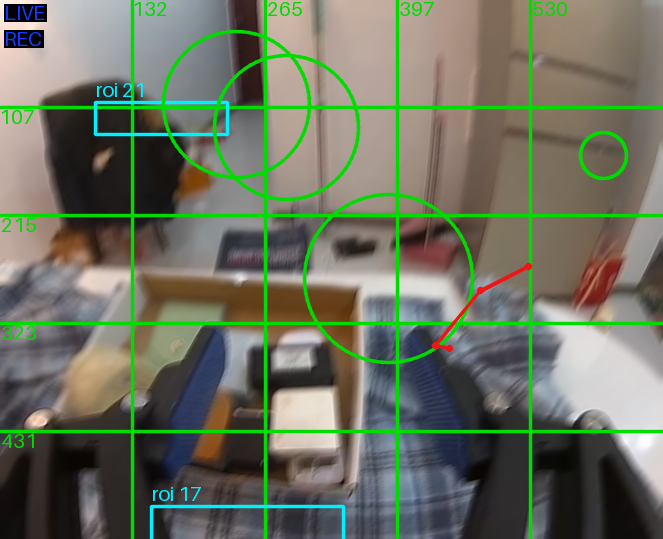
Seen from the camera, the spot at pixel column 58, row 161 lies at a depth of 1104 mm.
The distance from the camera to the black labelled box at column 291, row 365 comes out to 269 mm.
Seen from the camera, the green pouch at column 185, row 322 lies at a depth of 331 mm.
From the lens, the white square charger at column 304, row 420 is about 234 mm away.
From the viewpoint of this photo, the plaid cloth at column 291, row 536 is 196 mm away.
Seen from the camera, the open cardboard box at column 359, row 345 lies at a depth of 284 mm.
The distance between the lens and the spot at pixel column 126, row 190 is 1248 mm.
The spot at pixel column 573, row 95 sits 832 mm from the camera.
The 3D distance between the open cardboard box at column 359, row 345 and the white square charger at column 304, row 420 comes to 79 mm.
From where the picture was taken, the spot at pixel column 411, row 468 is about 238 mm away.
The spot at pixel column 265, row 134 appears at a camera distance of 3055 mm.
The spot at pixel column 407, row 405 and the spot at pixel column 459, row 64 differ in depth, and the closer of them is the spot at pixel column 407, row 405.
